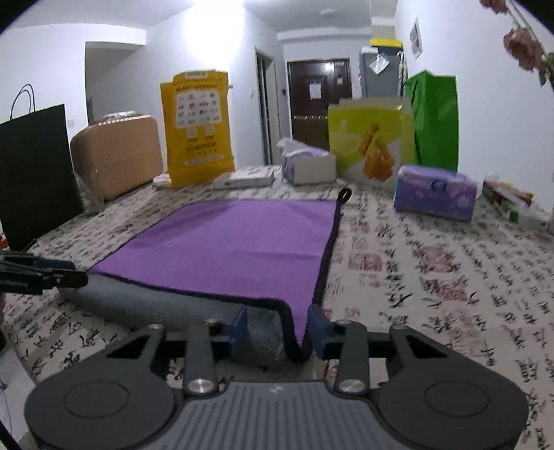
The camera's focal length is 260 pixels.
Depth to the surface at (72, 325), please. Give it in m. 0.183 meters
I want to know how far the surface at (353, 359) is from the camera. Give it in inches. 2.7 inches
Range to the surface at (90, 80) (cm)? 279.4 centimeters
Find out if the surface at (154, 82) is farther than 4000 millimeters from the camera no
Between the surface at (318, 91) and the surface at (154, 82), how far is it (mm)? 2924 millimeters
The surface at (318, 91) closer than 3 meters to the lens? no
